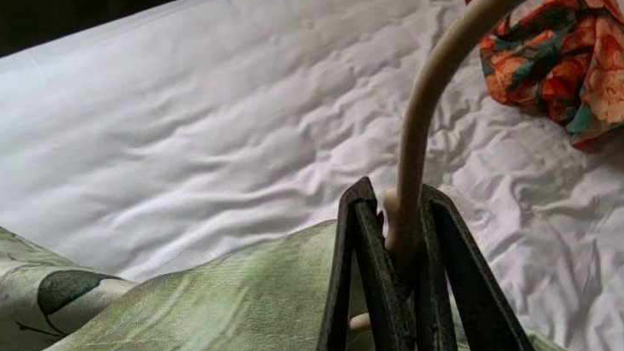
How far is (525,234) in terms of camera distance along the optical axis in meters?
0.69

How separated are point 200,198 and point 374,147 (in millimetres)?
238

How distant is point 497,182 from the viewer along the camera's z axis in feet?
2.43

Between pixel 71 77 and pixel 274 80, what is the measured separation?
254mm

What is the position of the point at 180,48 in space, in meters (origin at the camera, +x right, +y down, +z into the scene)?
(-0.177, -0.171, 0.785)

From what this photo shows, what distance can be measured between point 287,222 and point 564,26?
49.8 centimetres

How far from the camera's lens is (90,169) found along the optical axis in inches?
25.62

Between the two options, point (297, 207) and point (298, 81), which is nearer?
point (297, 207)

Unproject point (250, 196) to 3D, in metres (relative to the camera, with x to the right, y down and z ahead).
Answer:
(-0.072, 0.027, 0.665)

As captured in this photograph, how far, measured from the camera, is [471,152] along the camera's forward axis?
769mm

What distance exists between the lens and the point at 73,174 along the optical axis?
2.109ft

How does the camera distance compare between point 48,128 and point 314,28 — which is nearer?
point 48,128

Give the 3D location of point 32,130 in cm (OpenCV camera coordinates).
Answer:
(-32.0, -5.0, 66.5)

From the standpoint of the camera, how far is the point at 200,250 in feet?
2.02

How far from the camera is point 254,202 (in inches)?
26.04

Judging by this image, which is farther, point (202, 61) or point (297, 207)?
point (202, 61)

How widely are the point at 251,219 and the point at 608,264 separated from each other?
0.46 meters

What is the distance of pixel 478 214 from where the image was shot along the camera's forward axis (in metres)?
0.71

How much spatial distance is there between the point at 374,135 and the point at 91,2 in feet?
3.75

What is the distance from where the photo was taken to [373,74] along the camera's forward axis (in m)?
0.82

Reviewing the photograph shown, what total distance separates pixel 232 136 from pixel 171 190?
108 millimetres
